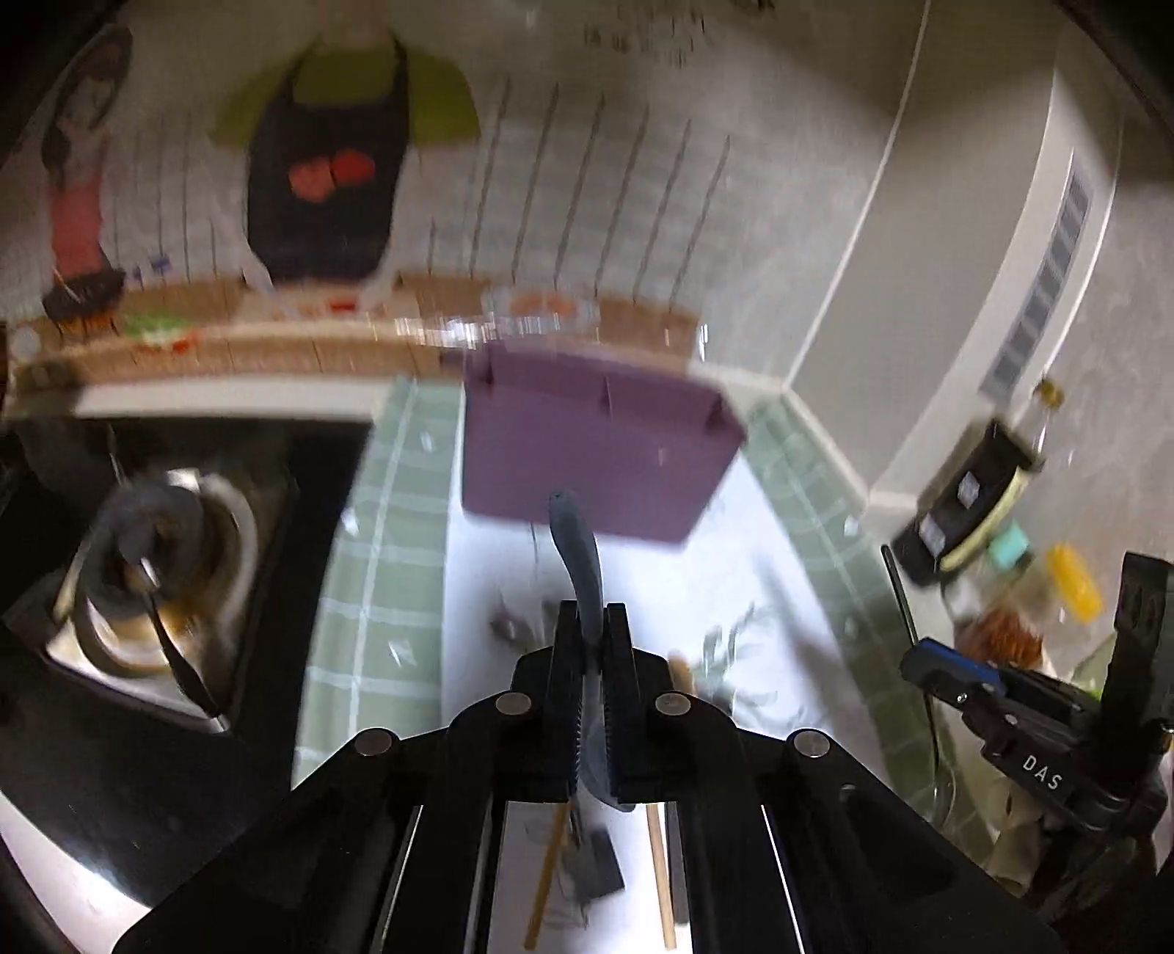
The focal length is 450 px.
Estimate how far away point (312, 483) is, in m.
0.302
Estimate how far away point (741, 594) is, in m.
0.336
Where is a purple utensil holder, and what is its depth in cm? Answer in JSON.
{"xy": [642, 445], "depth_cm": 28.4}
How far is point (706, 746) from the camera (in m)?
0.063
